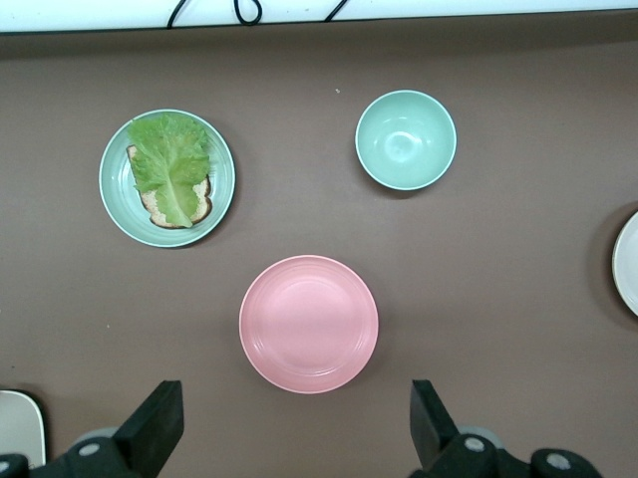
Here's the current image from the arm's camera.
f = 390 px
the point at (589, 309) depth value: 55.8 centimetres
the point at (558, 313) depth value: 56.0 centimetres
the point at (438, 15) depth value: 56.9 centimetres
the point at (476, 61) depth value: 56.7 centimetres
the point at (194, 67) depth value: 57.9 centimetres
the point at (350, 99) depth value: 57.2 centimetres
